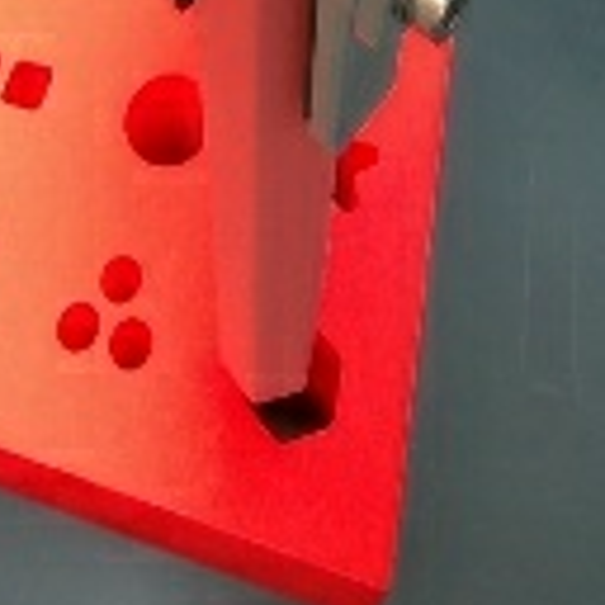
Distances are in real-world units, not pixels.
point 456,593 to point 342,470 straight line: 6.9 cm
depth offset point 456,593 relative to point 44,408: 3.9 cm
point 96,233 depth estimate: 27.3 cm
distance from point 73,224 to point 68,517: 8.5 cm
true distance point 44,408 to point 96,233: 5.3 cm
